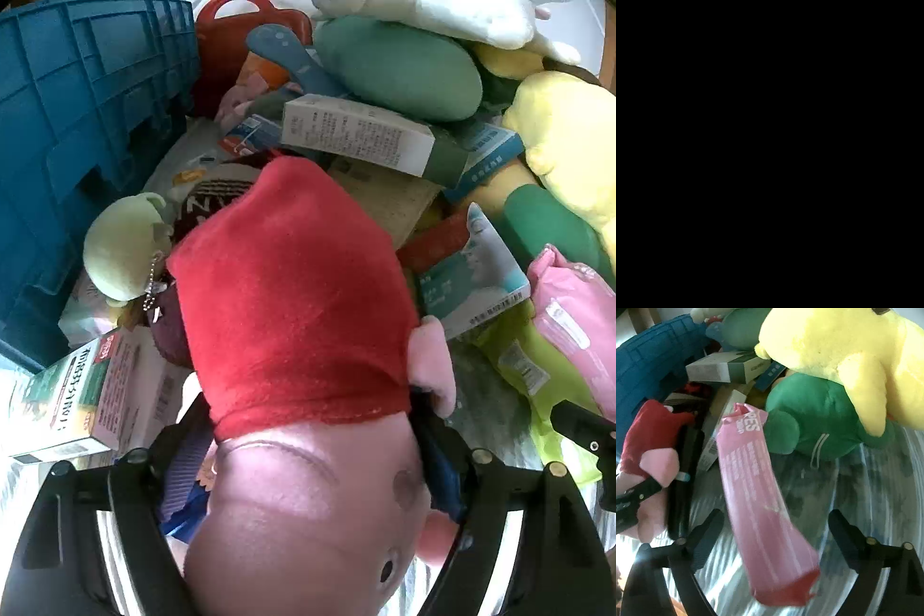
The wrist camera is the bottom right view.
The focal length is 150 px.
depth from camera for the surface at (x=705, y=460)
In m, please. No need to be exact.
0.19 m

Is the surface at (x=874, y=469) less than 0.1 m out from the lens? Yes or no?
no

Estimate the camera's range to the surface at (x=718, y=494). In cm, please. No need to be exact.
18 cm

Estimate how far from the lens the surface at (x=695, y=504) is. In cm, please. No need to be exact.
18 cm

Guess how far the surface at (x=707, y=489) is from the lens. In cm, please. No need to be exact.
18 cm

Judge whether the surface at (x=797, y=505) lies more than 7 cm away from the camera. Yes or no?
yes

